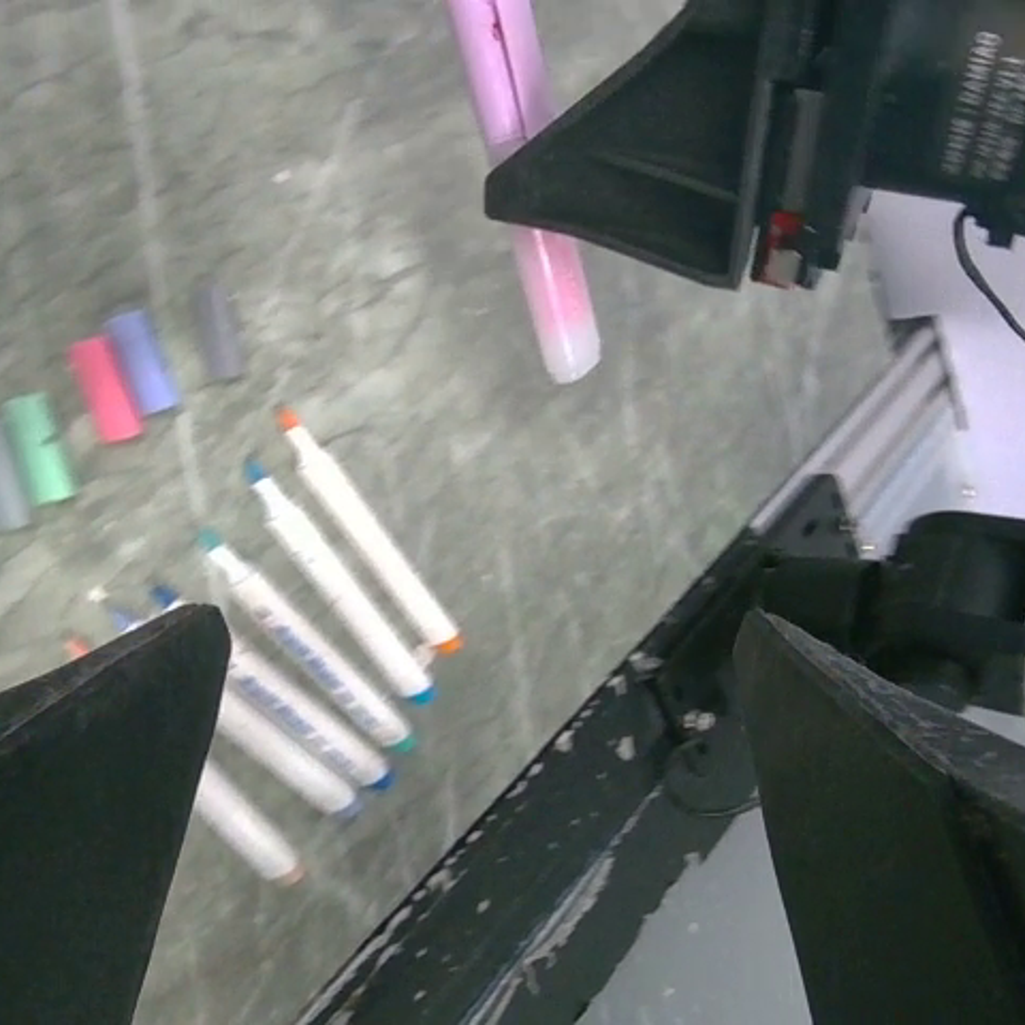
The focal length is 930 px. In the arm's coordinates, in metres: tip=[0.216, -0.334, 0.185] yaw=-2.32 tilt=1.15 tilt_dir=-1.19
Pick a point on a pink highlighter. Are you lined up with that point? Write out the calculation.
Pink highlighter: pixel (496, 86)
Going straight down, the gripper lands at: (99, 611)
Error right in the picture ≈ 0.062 m
Error up in the picture ≈ 0.146 m
Picture right, in the arm's axes = (cos(yaw), sin(yaw)) = (cos(-2.32), sin(-2.32)) = (-0.681, -0.732)
Picture up, in the arm's axes = (-sin(yaw), cos(yaw)) = (0.732, -0.681)
Move = error right * picture right + error up * picture up = 0.062 * (-0.681, -0.732) + 0.146 * (0.732, -0.681) = (0.065, -0.145) m
Goal = tip + move = (0.216, -0.334) + (0.065, -0.145) = (0.281, -0.479) m
Distance to move = sqrt(0.065^2 + (-0.145)^2) = 0.159 m
Lined up (within 0.02 m)? 0.159 >= 0.02, so no
